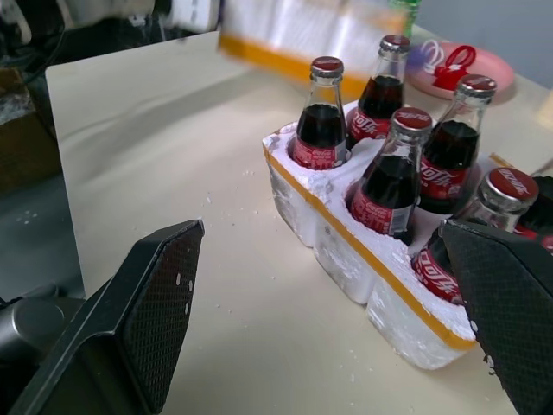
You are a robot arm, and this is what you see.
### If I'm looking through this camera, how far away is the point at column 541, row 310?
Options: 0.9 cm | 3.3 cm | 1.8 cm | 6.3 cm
6.3 cm

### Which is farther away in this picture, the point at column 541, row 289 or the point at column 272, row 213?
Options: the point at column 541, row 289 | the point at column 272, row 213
the point at column 272, row 213

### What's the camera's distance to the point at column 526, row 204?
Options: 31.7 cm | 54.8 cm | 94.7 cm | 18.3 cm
18.3 cm

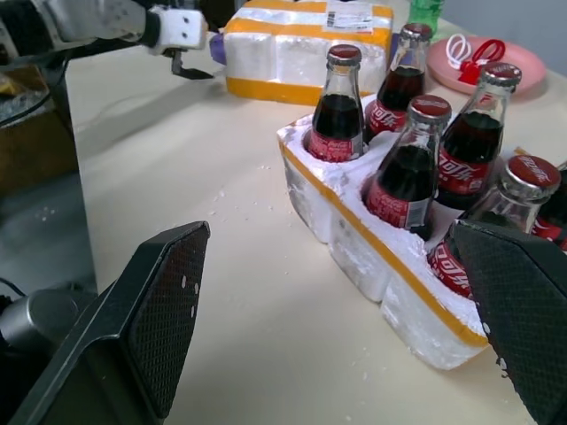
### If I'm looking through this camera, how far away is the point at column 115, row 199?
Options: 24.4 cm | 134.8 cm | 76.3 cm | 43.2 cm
43.2 cm

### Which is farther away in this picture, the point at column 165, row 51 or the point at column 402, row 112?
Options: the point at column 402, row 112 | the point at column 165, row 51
the point at column 165, row 51

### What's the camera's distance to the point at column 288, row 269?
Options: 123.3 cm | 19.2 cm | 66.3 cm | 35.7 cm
35.7 cm

